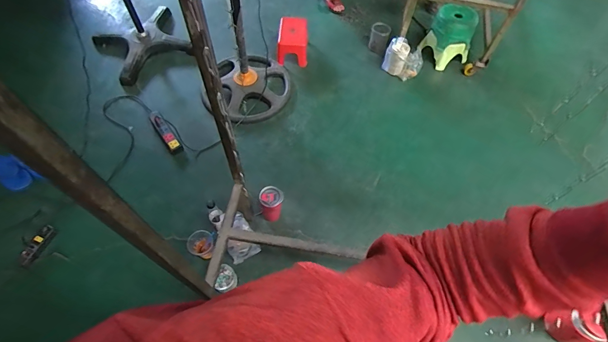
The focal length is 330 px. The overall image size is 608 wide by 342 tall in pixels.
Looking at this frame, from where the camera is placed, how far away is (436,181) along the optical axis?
58.63 inches

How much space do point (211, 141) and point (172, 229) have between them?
434 mm

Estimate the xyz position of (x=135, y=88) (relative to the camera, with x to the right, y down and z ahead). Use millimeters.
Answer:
(-891, -434, 1736)

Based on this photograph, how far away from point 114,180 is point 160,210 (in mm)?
217

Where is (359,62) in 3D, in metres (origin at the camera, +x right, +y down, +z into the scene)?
(0.347, -0.675, 2.039)

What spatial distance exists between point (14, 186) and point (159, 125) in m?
0.599

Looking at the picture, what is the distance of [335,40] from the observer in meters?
2.124

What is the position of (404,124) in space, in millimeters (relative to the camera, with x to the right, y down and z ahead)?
(529, -246, 1726)

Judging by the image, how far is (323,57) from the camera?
6.741 feet

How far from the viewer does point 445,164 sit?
1541 millimetres

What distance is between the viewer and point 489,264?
0.234 meters

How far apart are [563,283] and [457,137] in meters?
1.619

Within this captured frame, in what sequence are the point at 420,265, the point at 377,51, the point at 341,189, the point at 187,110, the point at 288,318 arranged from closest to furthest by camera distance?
the point at 288,318 → the point at 420,265 → the point at 341,189 → the point at 187,110 → the point at 377,51

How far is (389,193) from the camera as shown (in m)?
1.520

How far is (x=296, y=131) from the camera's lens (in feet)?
5.498

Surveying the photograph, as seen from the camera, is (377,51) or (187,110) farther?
(377,51)

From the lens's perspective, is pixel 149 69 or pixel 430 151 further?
pixel 149 69

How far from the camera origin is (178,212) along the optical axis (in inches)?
57.85

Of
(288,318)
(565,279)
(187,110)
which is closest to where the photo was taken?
(288,318)

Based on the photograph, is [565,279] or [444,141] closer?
[565,279]

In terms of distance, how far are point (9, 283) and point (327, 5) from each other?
2320 mm

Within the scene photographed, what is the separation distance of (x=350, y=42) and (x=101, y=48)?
1.487m

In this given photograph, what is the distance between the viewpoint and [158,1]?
230.9 cm
